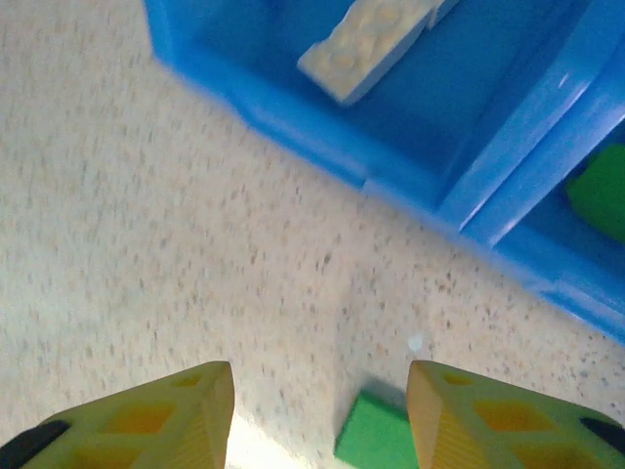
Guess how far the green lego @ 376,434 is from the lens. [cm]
That's 18.3 centimetres.
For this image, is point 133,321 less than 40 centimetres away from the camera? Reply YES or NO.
YES.
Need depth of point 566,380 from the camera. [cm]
I'd say 18.9 centimetres.
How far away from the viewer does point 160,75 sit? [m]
The camera is 0.229 metres from point 160,75.
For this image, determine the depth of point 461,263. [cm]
Somewhere near 20.0 centimetres.
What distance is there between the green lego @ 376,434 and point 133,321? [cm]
Close to 14.6 centimetres.
